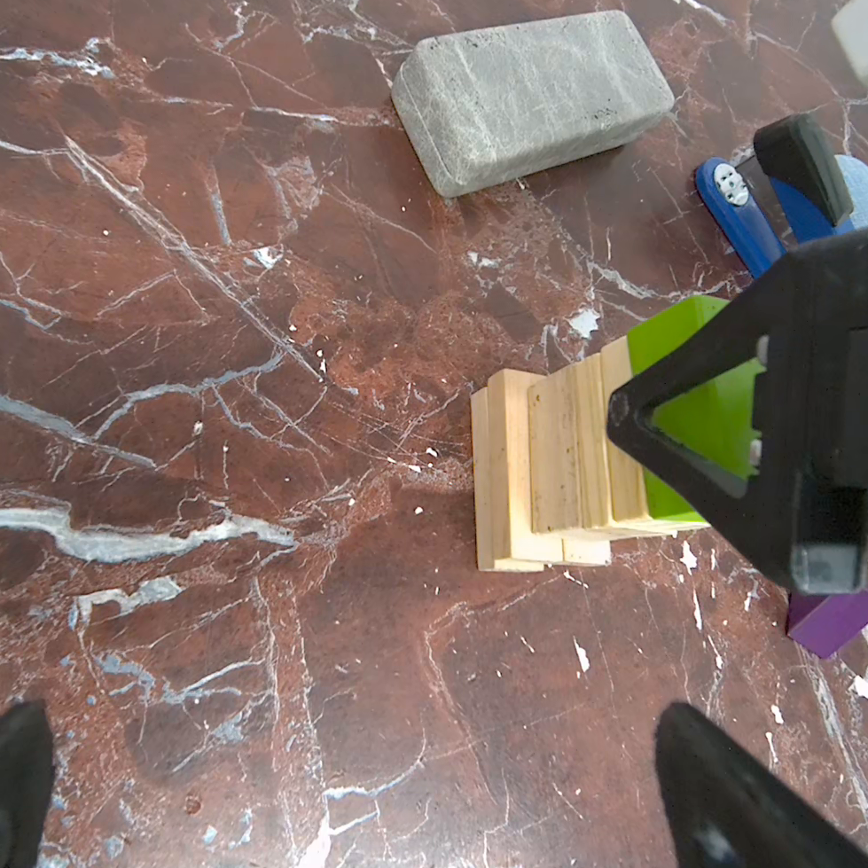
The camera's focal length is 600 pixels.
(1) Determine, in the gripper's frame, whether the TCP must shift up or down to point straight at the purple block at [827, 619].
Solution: down
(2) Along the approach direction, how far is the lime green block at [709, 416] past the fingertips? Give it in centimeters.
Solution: 9.2 cm
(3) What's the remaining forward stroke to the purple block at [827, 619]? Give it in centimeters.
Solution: 16.3 cm
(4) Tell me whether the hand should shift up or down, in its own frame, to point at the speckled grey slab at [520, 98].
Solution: up
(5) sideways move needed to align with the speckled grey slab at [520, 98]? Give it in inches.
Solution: 3.3 in right
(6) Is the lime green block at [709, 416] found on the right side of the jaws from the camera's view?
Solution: yes
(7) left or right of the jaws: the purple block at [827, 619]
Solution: right
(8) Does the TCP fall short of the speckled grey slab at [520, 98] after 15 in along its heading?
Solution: no
